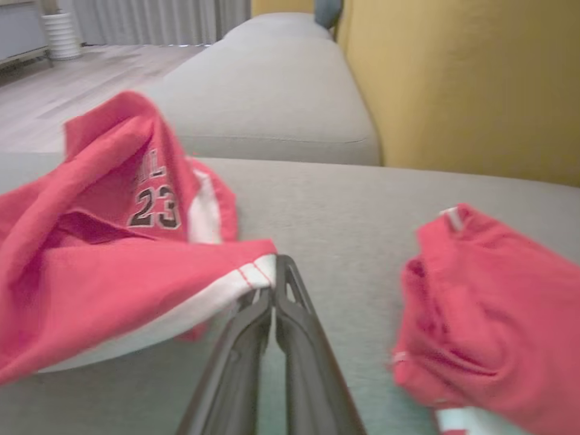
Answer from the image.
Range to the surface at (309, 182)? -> Approximately 331mm
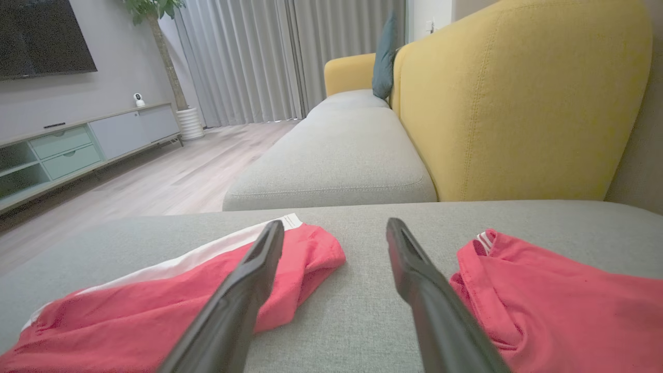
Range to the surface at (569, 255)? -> Approximately 275mm
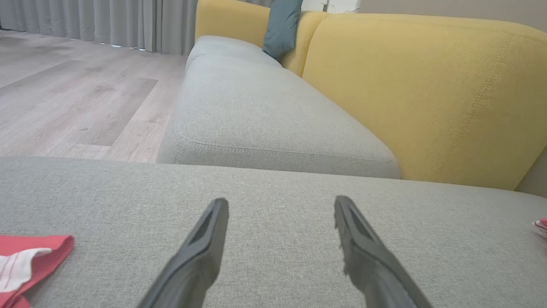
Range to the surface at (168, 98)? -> Approximately 1839mm
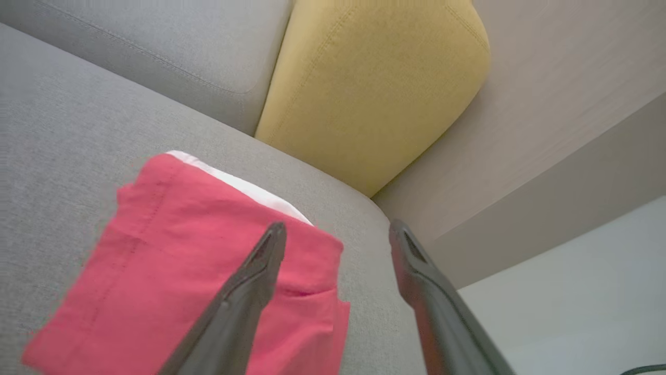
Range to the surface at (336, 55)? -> Approximately 388mm
